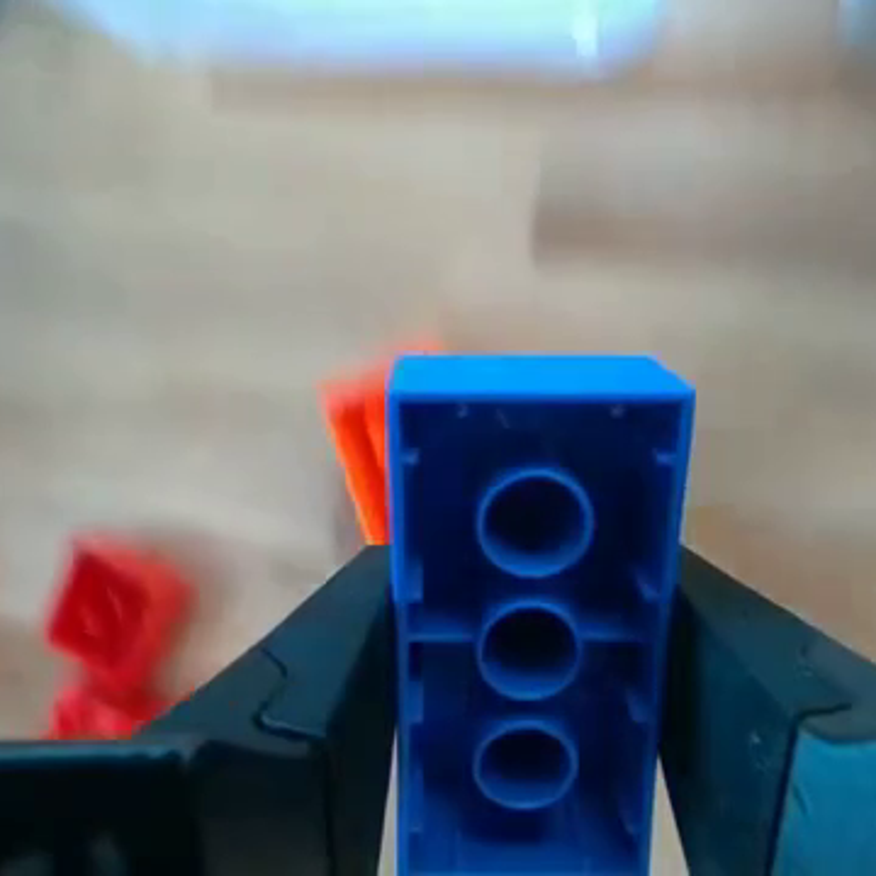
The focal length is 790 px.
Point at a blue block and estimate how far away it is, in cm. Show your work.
Location: (538, 439)
Edge pixels: (397, 615), (667, 615)
Size in pixels = 667 - 397 = 270 px
Physical size ≈ 2.9 cm
Depth = focal length · physical size / size in pixels = 790 · 2.9 / 270 = 8.5 cm
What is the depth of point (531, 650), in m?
0.091
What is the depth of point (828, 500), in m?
0.201
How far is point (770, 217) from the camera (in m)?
0.211
